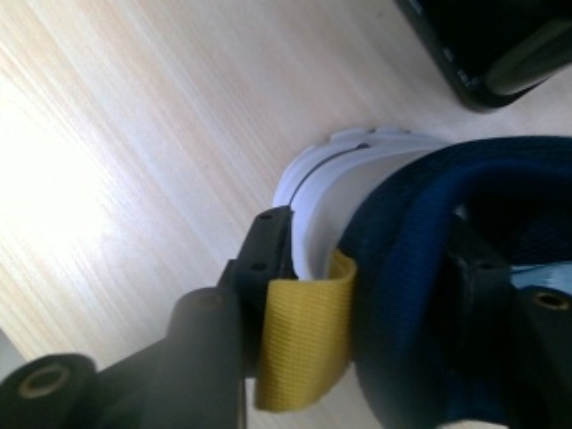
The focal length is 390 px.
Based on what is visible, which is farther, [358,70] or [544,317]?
[358,70]

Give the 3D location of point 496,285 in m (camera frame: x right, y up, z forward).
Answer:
(0.039, -0.013, 0.069)

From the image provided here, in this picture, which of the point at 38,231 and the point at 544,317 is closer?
the point at 544,317

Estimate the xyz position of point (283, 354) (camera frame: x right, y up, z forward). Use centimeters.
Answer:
(0.0, -2.6, 7.3)

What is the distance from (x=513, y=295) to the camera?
0.069m

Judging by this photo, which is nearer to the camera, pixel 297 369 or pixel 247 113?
pixel 297 369

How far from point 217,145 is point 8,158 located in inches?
3.93

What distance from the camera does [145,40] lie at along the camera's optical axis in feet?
0.564

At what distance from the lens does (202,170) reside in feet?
0.574

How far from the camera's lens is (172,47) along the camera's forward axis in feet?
0.559

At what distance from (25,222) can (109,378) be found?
0.519ft

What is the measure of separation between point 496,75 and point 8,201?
0.708 feet

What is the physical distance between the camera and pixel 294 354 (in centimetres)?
7.3

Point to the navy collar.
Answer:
[515,170]

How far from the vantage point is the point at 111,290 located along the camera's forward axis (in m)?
0.188

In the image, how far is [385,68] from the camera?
156 mm

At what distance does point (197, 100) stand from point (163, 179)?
0.038 meters

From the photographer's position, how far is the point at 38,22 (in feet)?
0.588
